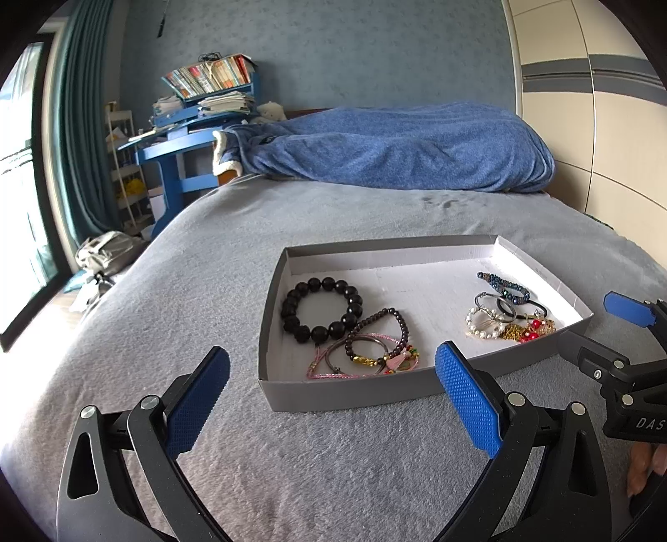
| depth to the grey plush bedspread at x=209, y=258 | 13.8 in. |
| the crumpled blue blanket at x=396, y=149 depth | 32.5 in. |
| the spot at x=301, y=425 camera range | 5.6 in. |
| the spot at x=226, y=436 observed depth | 5.2 in. |
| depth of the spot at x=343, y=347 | 8.0 in. |
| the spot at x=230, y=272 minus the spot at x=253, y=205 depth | -10.6 in. |
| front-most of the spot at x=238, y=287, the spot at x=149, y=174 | The spot at x=238, y=287. |
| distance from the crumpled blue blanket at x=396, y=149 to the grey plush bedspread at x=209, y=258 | 29.8 in. |
